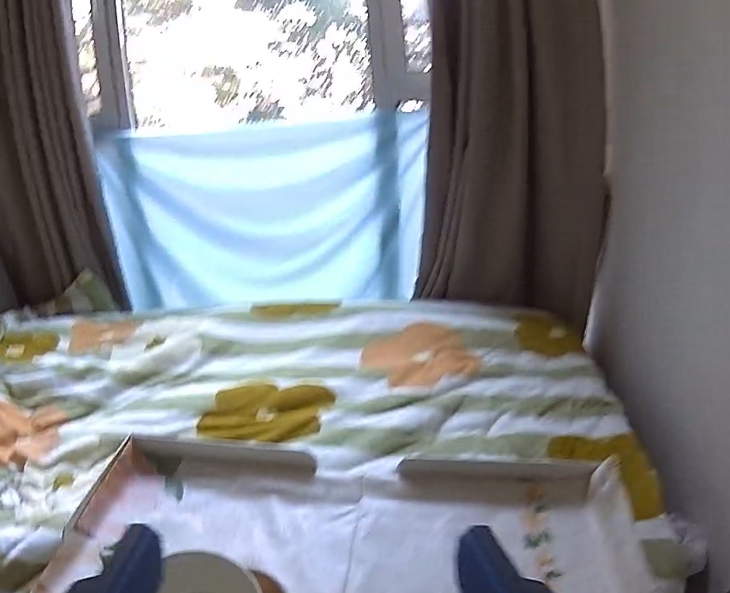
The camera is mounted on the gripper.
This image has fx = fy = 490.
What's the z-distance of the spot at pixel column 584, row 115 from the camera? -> approximately 4.1 feet
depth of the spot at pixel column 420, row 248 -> approximately 4.9 feet
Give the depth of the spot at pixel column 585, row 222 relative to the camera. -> approximately 4.4 feet
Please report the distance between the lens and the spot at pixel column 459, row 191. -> approximately 4.6 feet
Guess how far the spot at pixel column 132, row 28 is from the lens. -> approximately 4.6 feet
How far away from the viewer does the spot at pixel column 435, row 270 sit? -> approximately 5.0 feet
